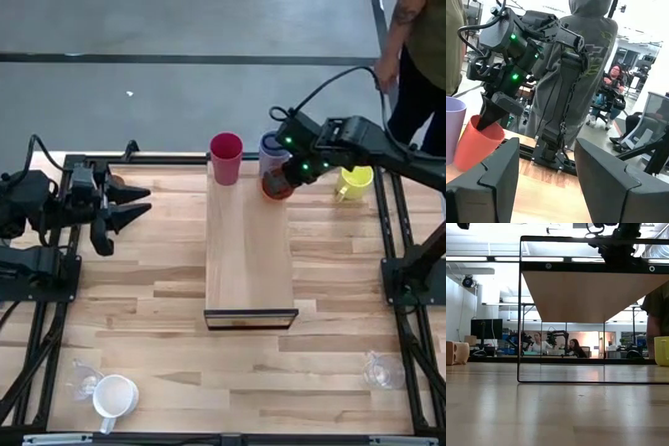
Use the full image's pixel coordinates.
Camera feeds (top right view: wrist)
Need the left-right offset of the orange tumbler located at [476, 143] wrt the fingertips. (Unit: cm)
11.4 to the left
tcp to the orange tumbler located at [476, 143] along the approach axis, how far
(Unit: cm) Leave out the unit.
23.5
